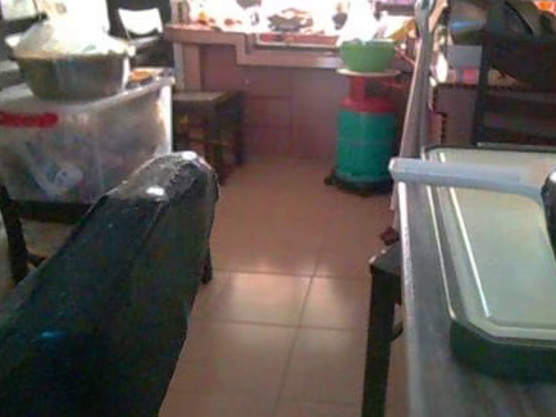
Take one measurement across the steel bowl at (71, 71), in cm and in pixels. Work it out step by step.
Physical size: about 9.6 cm
Opposite edges: (71, 56), (73, 100)
Apparent size = sqrt((73 - 71)^2 + (100 - 56)^2) = 44 px
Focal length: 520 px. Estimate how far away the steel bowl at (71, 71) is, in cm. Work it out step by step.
Depth = focal length * physical size / apparent size = 520 * 9.6 / 44 = 113.5 cm
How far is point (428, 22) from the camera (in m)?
1.402
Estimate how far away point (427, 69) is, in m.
1.453
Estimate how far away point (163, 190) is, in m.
0.077
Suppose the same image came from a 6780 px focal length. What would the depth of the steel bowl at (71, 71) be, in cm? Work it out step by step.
Depth = focal length * physical size / apparent size = 6780 * 9.6 / 44 = 1479.3 cm
